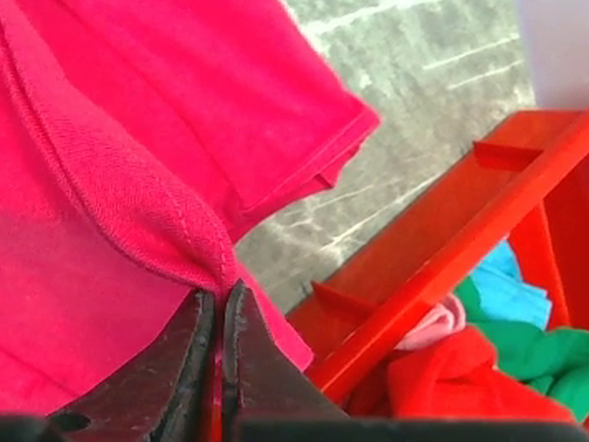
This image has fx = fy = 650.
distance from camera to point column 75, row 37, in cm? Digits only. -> 25.6
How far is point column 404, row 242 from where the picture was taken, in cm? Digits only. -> 37.2
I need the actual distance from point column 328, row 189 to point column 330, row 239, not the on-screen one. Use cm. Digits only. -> 3.1
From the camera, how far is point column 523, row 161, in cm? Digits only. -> 38.5
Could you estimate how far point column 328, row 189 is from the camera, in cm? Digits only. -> 36.0
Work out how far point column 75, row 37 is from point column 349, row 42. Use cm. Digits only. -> 15.4
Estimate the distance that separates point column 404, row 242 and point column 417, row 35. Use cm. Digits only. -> 12.0
